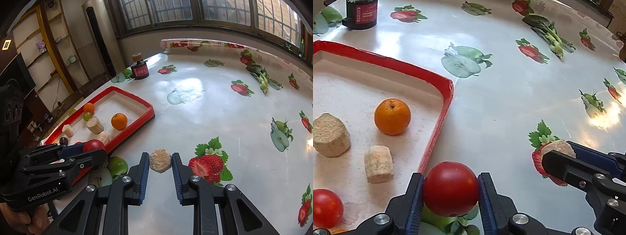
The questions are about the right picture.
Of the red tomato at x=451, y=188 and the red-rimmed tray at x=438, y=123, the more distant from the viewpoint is the red-rimmed tray.
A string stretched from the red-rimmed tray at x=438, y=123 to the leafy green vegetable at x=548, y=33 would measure 43.8cm.
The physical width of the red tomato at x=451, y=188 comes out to 3.0cm.
